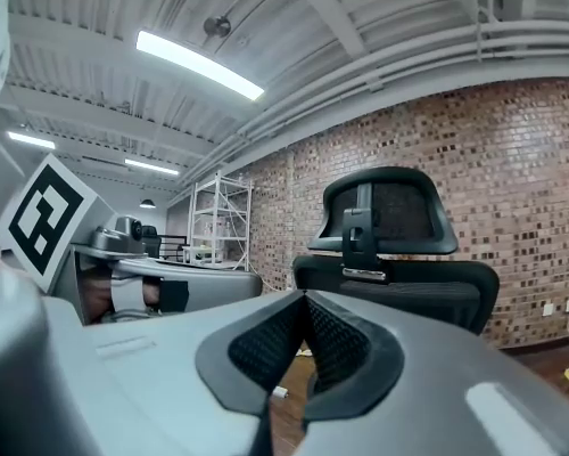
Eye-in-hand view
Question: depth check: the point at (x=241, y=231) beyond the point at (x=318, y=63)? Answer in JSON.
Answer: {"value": true}

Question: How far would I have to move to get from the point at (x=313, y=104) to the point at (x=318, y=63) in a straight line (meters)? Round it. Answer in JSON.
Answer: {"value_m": 0.5}

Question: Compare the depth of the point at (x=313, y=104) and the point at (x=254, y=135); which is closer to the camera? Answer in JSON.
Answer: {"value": "point at (x=313, y=104)"}

